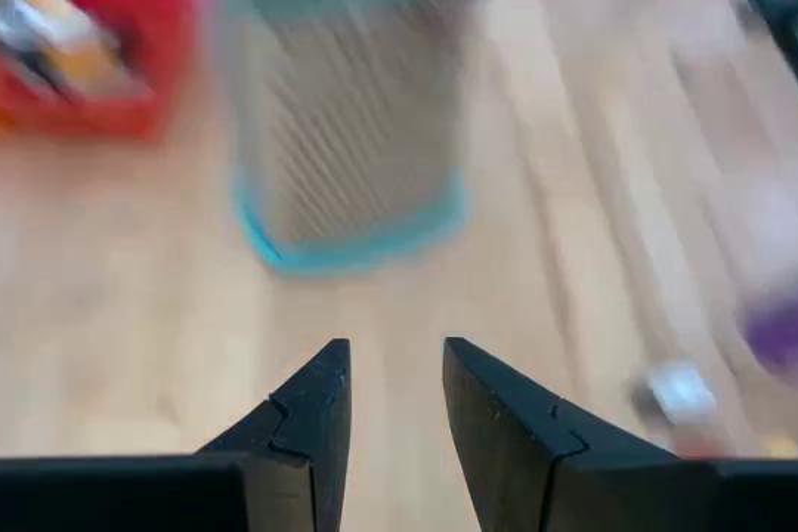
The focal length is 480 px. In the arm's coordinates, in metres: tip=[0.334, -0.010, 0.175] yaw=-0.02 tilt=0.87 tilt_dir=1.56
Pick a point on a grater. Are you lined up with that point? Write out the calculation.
Grater: pixel (343, 67)
Going straight down, the gripper lands at: (373, 465)
Gap right in the image ≈ -0.014 m
Gap up in the image ≈ 0.132 m
Image right, in the arm's axes = (cos(yaw), sin(yaw)) = (cos(-0.02), sin(-0.02)) = (1.000, -0.020)
Image up, in the arm's axes = (-sin(yaw), cos(yaw)) = (0.020, 1.000)
Move = gap right × image right + gap up × image up = -0.014 × (1.000, -0.020) + 0.132 × (0.020, 1.000) = (-0.011, 0.132) m
Goal = tip + move = (0.334, -0.010) + (-0.011, 0.132) = (0.323, 0.122) m
Length of the move = √((-0.011)² + 0.132²) = 0.132 m
Lined up (within 0.02 m)? 0.132 ≥ 0.02, so no
